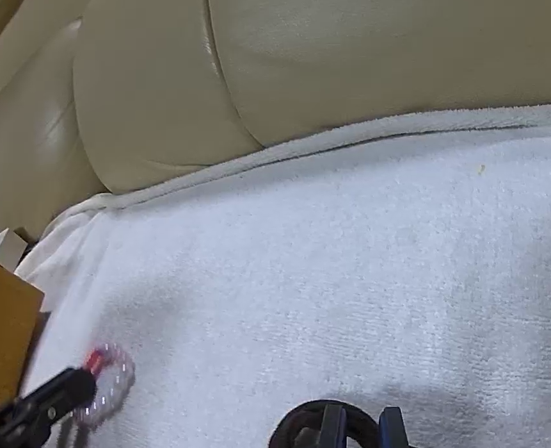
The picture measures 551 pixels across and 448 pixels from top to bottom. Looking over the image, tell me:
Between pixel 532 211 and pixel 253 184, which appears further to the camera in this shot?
pixel 253 184

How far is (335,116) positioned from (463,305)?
0.155m

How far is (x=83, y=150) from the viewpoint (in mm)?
438

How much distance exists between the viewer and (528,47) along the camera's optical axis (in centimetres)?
18.2

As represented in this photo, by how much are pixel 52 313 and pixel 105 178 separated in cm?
15.4

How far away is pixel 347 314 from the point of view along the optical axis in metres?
0.161

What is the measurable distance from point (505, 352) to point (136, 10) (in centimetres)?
37.0

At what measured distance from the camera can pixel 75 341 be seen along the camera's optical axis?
0.258 m

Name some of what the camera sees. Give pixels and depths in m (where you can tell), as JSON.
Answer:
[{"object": "white box", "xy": [2, 247]}, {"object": "dark brown ring bangle", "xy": [286, 439]}, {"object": "towel", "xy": [543, 280], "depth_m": 0.128}]

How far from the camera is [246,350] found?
173 millimetres

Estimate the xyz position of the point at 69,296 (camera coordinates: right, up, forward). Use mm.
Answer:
(-184, -52, 311)

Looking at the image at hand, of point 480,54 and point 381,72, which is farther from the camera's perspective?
point 381,72

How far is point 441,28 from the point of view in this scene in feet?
0.655

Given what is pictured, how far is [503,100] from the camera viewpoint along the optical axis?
0.203 m

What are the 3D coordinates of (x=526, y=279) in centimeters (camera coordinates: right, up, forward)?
(9.8, -1.8, 13.2)

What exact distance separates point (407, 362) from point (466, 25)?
0.630 feet

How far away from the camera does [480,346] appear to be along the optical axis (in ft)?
0.407

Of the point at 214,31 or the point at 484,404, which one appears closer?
the point at 484,404
